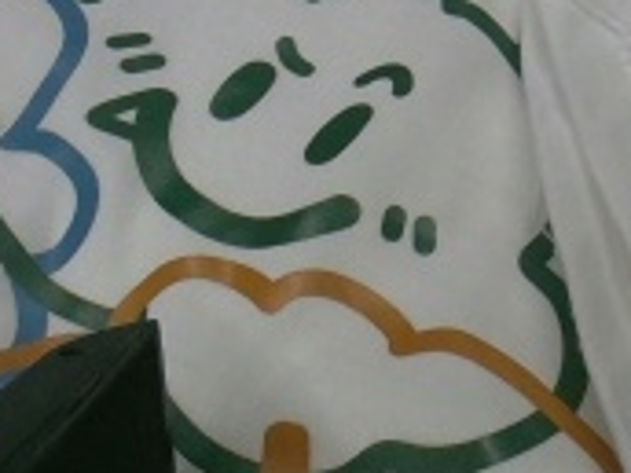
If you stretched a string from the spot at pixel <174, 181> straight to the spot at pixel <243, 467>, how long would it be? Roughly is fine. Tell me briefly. The distance is about 0.05 meters.
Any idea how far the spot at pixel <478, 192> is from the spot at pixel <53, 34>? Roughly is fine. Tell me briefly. About 0.09 meters, straight-line.
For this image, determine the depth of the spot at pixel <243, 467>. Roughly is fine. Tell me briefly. Estimated at 0.09 meters.
